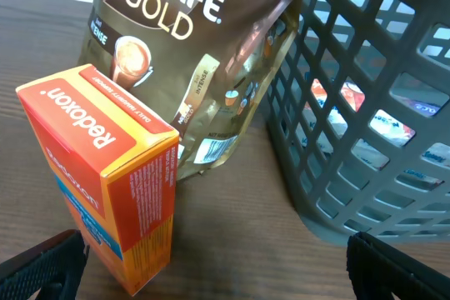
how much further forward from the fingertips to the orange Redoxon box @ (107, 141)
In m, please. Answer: 0.026 meters
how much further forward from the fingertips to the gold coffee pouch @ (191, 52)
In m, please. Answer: 0.167 meters
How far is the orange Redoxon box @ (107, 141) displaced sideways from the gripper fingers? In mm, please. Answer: Left 42 millimeters
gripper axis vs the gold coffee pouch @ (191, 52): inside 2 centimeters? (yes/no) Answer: No
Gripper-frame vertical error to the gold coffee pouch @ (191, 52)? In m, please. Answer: Up 0.046 meters
